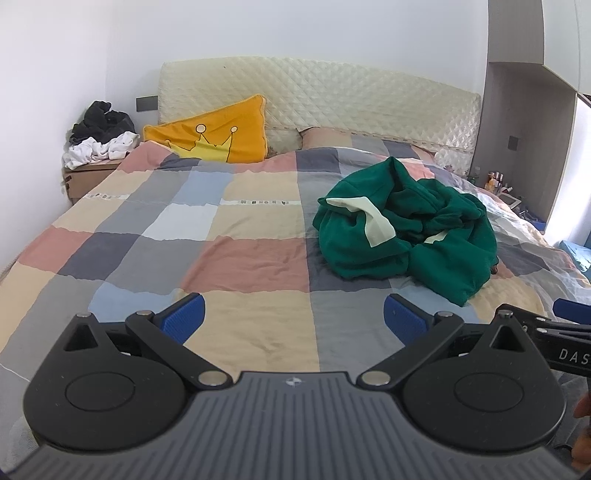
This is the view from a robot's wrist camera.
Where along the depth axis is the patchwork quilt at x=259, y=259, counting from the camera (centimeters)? about 55.7 centimetres
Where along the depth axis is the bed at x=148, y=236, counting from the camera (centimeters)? about 59.3 centimetres
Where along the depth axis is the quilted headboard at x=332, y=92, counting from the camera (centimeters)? about 122.8 centimetres
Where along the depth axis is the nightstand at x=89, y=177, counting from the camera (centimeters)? about 109.5 centimetres
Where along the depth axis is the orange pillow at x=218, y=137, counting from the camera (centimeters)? about 115.7 centimetres
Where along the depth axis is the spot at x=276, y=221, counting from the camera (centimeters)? about 70.8 centimetres
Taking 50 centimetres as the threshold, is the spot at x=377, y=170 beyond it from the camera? yes
